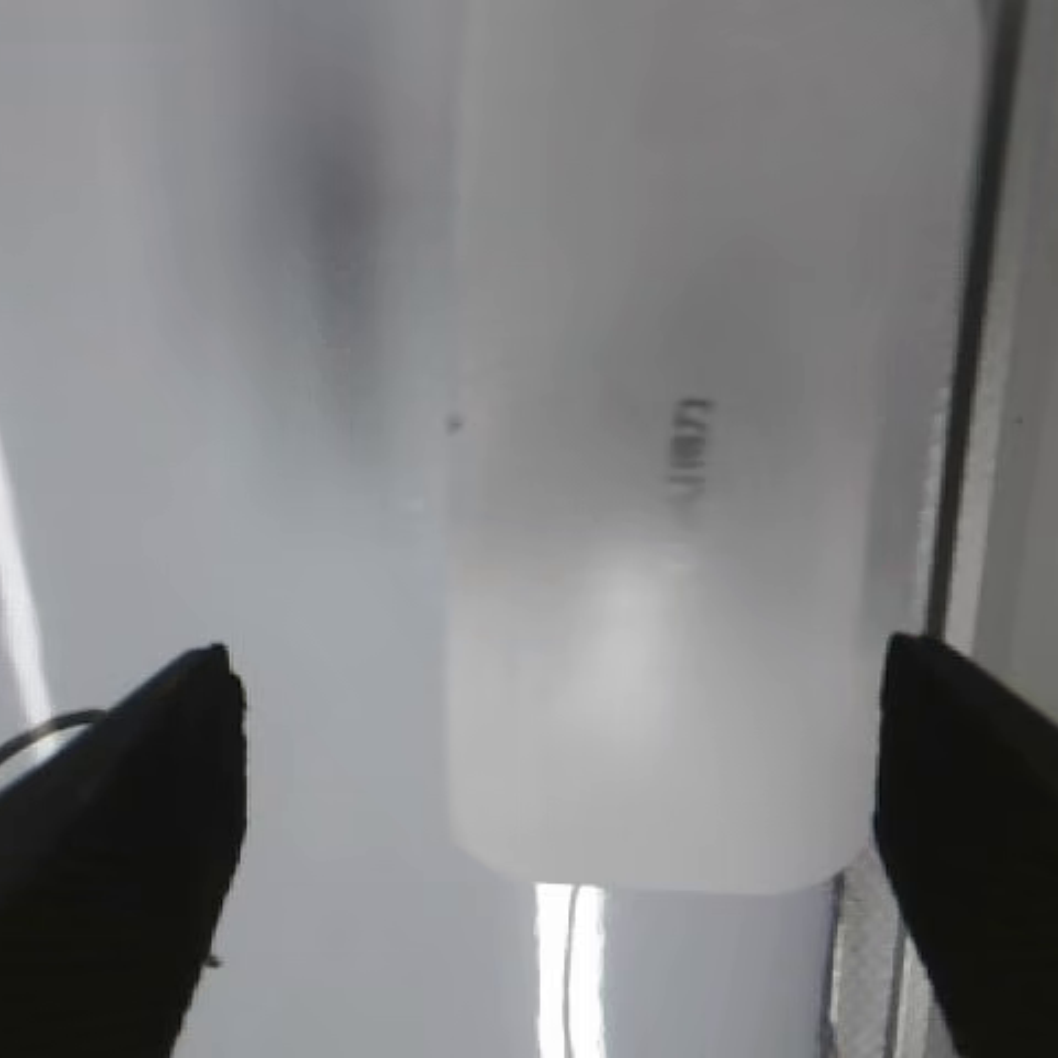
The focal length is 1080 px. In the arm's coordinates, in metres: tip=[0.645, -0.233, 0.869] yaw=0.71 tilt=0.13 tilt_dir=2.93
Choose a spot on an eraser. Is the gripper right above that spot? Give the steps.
Eraser: at (697, 444)
Going straight down, the gripper lands at: (574, 578)
Error right in the image ≈ 0.017 m
Error up in the image ≈ 0.022 m
Image right, in the arm's axes = (cos(yaw), sin(yaw)) = (cos(0.71), sin(0.71)) = (0.758, 0.652)
Image up, in the arm's axes = (-sin(yaw), cos(yaw)) = (-0.652, 0.758)
Move = error right · image right + error up · image up = 0.017 · (0.758, 0.652) + 0.022 · (-0.652, 0.758) = (-0.001, 0.028) m
Goal = tip + move = (0.645, -0.233) + (-0.001, 0.028) = (0.644, -0.205) m
Length of the move = √((-0.001)² + 0.028²) = 0.028 m
Lined up (within 0.02 m)? 0.028 ≥ 0.02, so no
